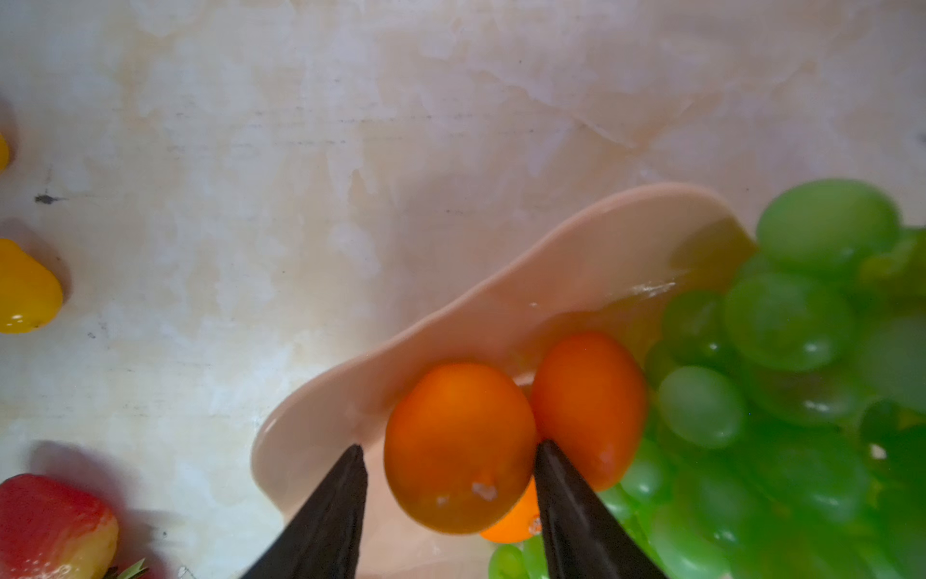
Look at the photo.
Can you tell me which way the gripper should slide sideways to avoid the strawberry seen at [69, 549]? right
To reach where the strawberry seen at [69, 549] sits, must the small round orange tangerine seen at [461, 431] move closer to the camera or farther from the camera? farther
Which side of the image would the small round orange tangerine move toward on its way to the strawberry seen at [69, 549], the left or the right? left
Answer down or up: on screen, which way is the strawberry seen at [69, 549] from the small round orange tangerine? down
